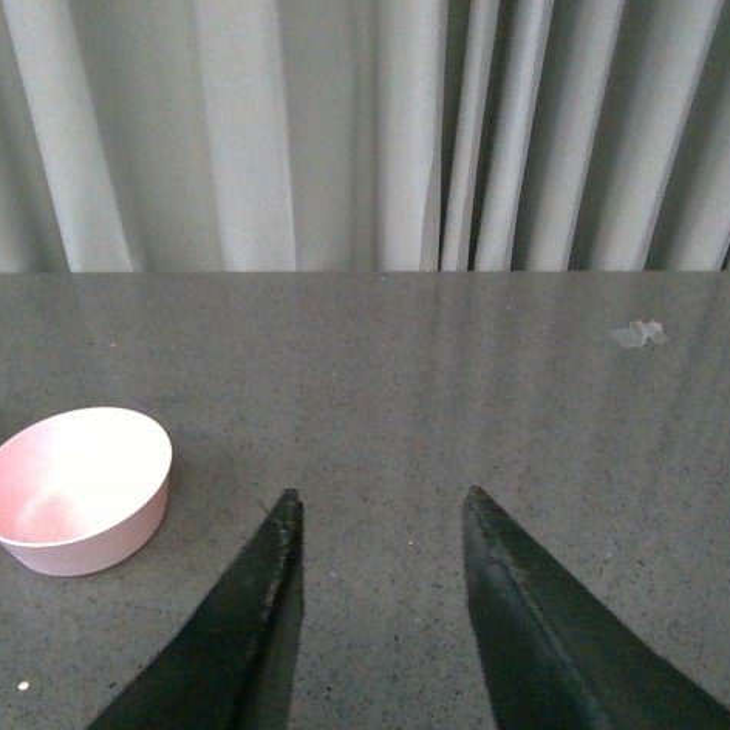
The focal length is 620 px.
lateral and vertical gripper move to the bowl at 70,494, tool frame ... left 19 centimeters, then down 21 centimeters
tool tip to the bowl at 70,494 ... 37 centimeters
